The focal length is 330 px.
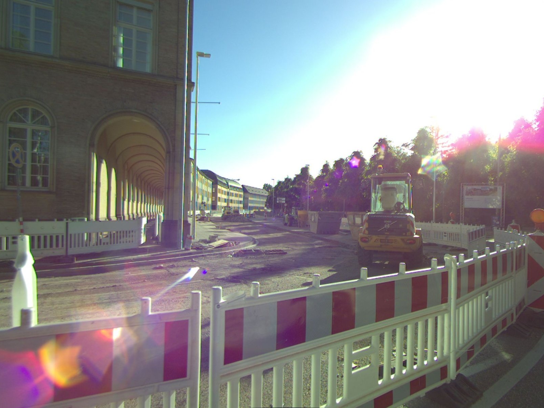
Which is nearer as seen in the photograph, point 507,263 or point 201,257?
point 507,263

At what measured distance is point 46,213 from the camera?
1132cm

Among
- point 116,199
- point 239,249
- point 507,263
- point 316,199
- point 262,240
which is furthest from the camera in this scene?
point 316,199

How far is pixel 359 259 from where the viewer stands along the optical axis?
10.1 metres

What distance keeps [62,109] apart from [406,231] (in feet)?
37.6

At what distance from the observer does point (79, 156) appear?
11652 millimetres

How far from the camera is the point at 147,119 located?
493 inches

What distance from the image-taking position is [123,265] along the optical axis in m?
9.63

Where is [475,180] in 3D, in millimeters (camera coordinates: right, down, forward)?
(14747, -1630, 23438)

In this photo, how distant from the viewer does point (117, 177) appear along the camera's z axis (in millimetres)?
20667

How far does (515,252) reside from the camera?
16.0ft

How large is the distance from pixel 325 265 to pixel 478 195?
63.3 ft

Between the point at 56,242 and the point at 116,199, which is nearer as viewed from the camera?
the point at 56,242

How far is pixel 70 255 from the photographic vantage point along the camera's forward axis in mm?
9304

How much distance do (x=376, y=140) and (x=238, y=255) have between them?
117 ft

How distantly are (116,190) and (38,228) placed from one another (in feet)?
38.7

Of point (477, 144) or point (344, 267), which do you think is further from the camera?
point (477, 144)

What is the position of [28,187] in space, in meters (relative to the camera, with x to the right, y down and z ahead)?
(-7.83, -0.50, 11.25)

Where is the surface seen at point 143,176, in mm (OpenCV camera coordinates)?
(-13327, -2757, 35770)

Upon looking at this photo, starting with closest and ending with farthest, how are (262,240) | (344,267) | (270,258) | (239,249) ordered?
1. (344,267)
2. (270,258)
3. (239,249)
4. (262,240)

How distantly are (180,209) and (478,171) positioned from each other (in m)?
27.2

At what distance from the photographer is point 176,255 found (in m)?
11.0

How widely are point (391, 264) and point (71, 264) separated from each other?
8.96 metres
